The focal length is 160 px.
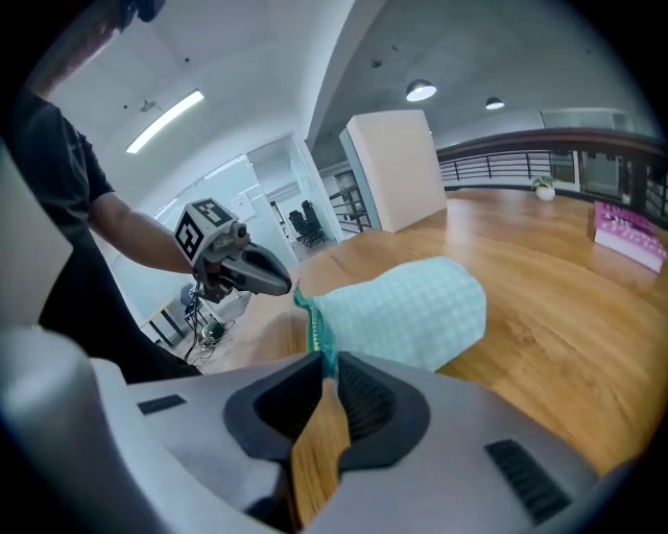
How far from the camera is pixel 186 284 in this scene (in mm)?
2110

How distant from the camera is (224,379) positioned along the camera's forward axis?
5.4 centimetres

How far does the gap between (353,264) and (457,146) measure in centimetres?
87.4

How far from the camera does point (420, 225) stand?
390 mm

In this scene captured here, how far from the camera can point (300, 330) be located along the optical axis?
0.760 ft

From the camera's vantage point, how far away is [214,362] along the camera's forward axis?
1.40 m

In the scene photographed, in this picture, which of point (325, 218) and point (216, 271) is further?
point (325, 218)

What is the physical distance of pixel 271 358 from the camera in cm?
20.0

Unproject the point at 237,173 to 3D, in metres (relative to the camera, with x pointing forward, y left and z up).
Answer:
(2.157, 1.611, 1.660)

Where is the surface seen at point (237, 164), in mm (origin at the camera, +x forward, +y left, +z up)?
(2098, 1607, 1814)

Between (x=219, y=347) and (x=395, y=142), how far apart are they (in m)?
2.42

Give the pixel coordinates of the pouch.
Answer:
(411,310)

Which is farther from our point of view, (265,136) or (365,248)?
(265,136)

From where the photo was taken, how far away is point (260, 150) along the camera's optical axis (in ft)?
7.52

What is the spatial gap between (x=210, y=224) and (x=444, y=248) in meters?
0.39

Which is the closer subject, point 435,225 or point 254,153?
point 435,225

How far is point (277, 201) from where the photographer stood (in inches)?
178.74

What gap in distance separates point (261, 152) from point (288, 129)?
687 mm
